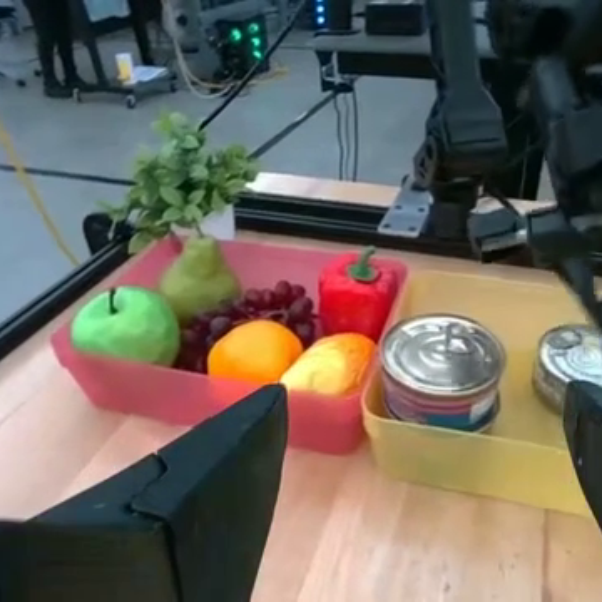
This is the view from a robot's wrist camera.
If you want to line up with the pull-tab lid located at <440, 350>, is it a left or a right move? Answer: Right, as far as I can tell.
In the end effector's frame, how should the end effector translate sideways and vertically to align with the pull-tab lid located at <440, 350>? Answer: It's 3.3 cm to the right and 9.9 cm down in the gripper's frame.
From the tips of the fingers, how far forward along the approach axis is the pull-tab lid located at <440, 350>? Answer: That'd be 24.1 cm.
